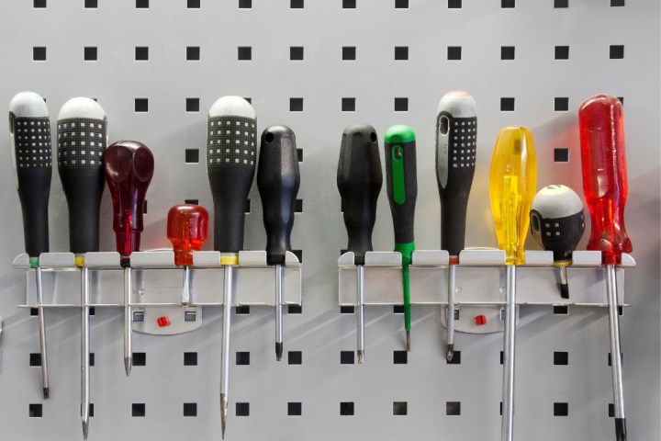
- Work out how long the black rubber grip at pixel 456,180 is.
Options: 199 mm | 97 mm | 47 mm
- 97 mm
- Compare the long screwdriver at pixel 82,202 with the metal shaft at pixel 42,333 and say which is bigger.
Options: the metal shaft | the long screwdriver
- the long screwdriver
- To grasp the red transparent screwdriver handle at pixel 604,175, what opening width is needed?
Options: 7 mm | 12 mm | 19 mm | 29 mm
- 29 mm
- Longest dimension, the red transparent screwdriver handle at pixel 604,175 vs the screwdriver at pixel 229,201: which is greater?
Options: the red transparent screwdriver handle | the screwdriver
- the screwdriver
- How much jaw opening does the metal shaft at pixel 42,333 require?
- 4 mm.
- Distance of the red transparent screwdriver handle at pixel 604,175 relative to the metal shaft at pixel 42,333?
Options: 424 mm | 609 mm
- 424 mm
- How far away from the viewer does the red transparent screwdriver handle at pixel 604,175 sit?
Options: 756 mm | 1387 mm | 412 mm
- 756 mm
